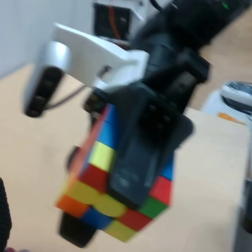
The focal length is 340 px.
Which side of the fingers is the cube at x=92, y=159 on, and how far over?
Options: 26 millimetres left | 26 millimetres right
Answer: 26 millimetres left
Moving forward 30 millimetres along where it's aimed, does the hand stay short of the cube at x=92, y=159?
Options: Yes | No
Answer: Yes
